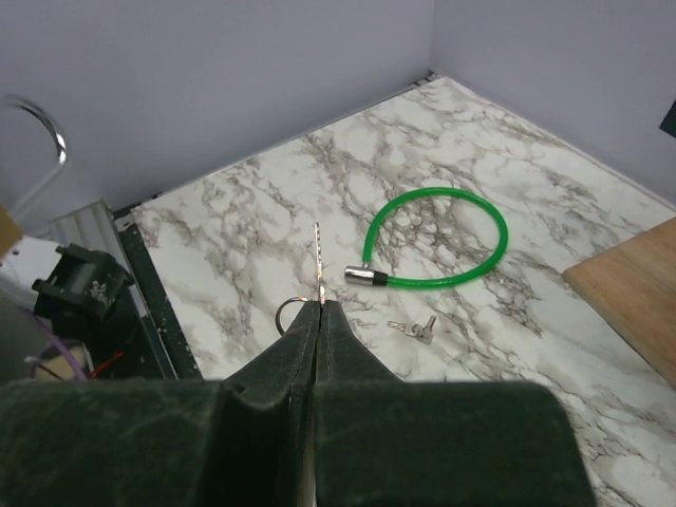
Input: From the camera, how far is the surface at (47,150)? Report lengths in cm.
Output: 62.3 centimeters from the camera.
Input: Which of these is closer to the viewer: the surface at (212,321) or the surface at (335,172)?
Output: It's the surface at (212,321).
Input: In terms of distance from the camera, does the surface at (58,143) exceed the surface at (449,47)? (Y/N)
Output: N
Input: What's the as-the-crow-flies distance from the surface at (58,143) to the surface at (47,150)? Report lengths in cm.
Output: I'd say 2.4 centimeters.
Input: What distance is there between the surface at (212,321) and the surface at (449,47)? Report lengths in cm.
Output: About 74.2 centimeters.
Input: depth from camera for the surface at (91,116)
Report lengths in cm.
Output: 62.5 centimeters.
